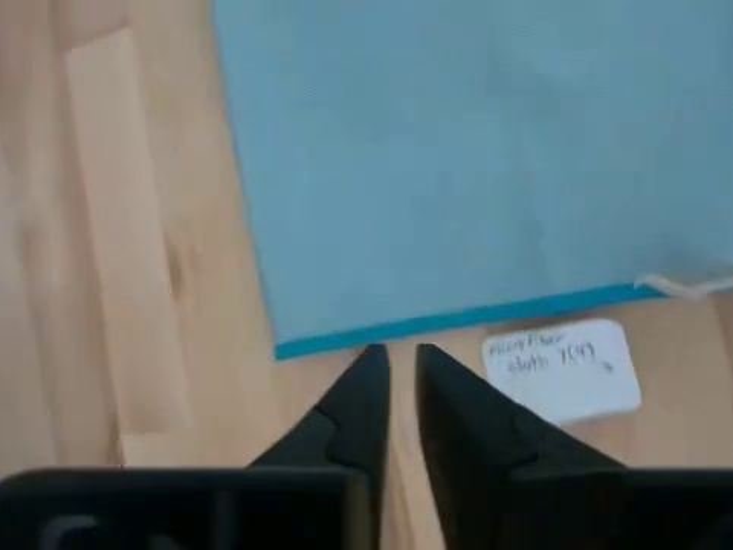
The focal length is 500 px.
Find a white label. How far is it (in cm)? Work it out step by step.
Location: (559, 367)
Edges: (552, 326), (570, 421)
Span in the image = sqrt((570 - 552)**2 + (421 - 326)**2) = 97 px
True span ~ 3.6 cm
Distance from the camera = focal length * true span / span in the image = 500 * 3.6 / 97 = 18.6 cm
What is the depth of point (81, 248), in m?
0.245
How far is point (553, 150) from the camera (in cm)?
17.7
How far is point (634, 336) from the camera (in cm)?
17.4
